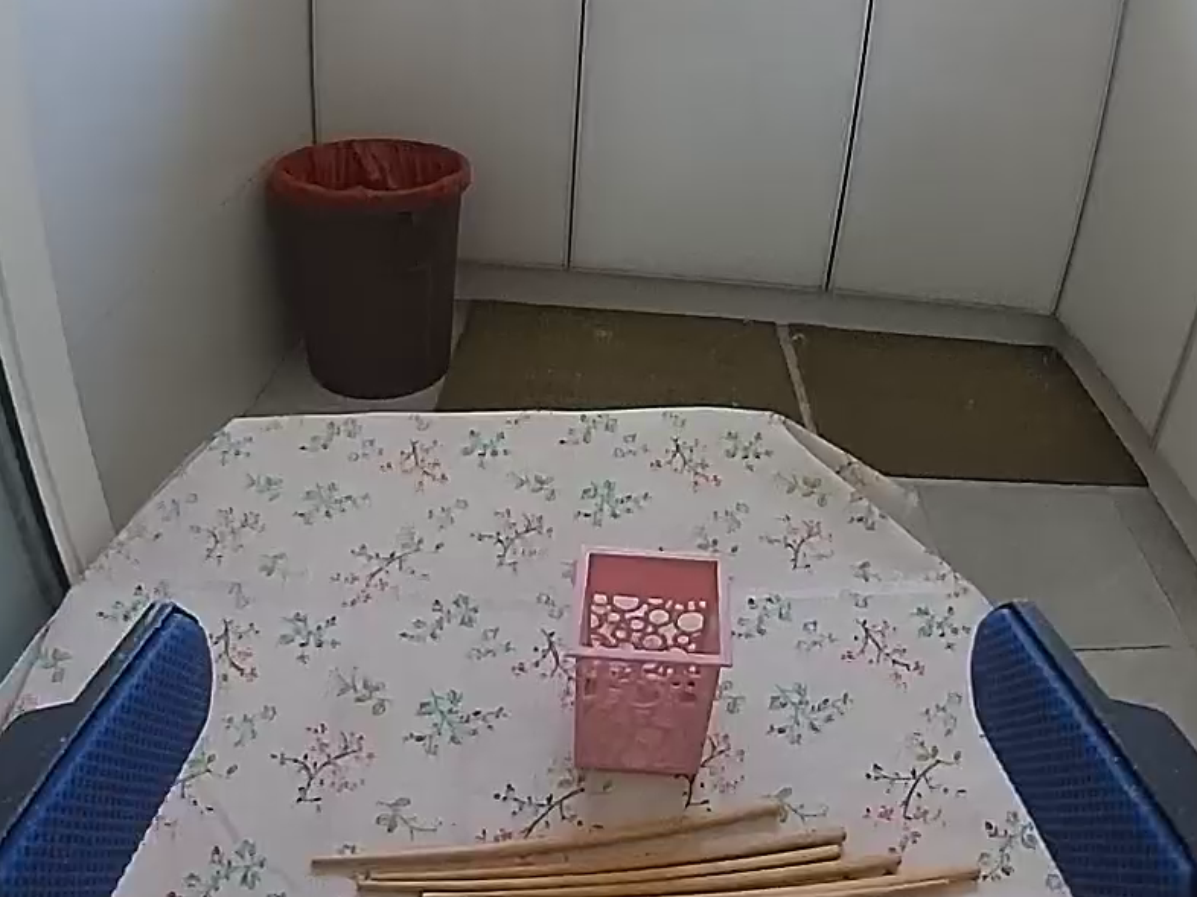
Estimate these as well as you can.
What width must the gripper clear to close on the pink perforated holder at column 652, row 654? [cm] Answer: 7.4
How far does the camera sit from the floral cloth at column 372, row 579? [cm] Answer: 59.0
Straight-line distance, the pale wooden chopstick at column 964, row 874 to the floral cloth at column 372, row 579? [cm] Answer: 40.4
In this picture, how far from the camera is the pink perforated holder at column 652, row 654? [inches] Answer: 17.5
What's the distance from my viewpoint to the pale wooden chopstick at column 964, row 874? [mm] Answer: 406
